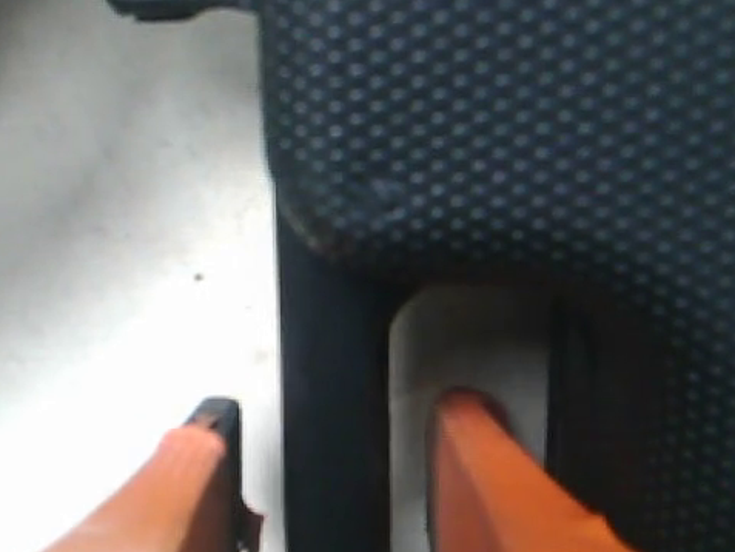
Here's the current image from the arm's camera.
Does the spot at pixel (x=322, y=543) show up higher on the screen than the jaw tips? no
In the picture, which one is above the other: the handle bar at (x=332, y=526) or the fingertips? the fingertips
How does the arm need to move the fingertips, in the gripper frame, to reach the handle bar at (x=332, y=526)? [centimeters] 0.1 cm left, then 0.5 cm down, then 1.1 cm back
